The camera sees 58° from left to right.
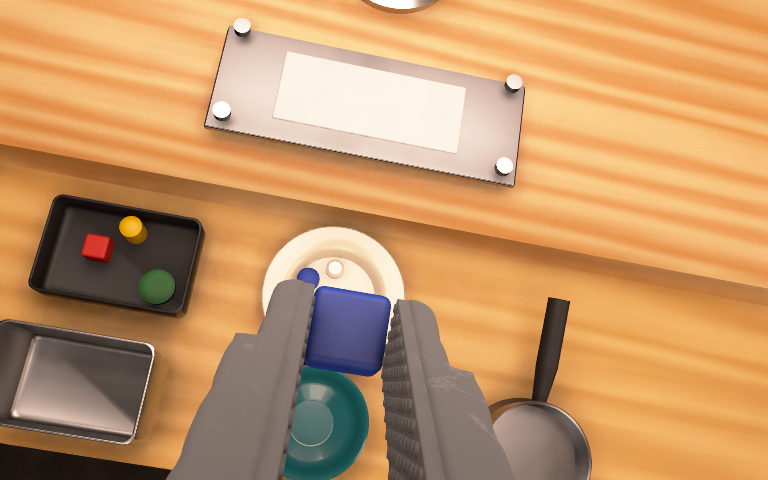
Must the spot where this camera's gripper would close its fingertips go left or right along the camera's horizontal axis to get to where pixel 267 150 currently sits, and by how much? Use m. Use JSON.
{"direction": "left", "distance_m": 0.103}

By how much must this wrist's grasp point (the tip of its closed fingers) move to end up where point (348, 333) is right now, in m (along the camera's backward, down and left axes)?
(-0.002, 0.002, 0.000)

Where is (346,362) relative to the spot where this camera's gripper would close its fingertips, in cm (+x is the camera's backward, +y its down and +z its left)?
(0.0, 1.0, 0.1)

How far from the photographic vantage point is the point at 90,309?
71.1cm

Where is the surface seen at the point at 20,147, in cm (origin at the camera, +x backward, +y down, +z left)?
(-74.2, -9.8, 38.6)

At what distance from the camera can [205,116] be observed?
67.3 cm

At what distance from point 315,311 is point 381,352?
2.3 centimetres

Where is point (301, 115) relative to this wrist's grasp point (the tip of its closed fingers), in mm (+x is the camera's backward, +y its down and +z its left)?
(-454, -144, 68)

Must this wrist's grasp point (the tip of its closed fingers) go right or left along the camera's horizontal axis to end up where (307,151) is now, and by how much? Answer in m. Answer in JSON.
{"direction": "left", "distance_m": 0.064}

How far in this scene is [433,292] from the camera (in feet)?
2.494

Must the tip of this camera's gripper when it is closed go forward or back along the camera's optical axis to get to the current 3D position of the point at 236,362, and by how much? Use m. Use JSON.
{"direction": "back", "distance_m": 0.065}

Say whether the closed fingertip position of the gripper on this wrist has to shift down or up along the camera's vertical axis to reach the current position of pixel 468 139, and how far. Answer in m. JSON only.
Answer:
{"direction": "up", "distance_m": 0.124}

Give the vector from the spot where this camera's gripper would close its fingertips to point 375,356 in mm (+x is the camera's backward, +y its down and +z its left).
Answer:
(-1, 9, -8)

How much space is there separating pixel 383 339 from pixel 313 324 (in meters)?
0.021

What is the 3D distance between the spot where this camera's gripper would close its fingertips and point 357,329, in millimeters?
4

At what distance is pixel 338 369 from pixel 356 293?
0.93 inches

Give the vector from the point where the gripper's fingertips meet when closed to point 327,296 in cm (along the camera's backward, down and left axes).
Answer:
(-0.5, -0.9, 0.7)

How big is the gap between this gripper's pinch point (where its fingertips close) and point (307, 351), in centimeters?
1.4

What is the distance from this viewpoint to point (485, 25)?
70.7 centimetres

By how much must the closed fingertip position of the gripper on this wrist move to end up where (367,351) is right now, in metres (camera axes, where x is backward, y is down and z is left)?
(-0.002, 0.007, -0.005)
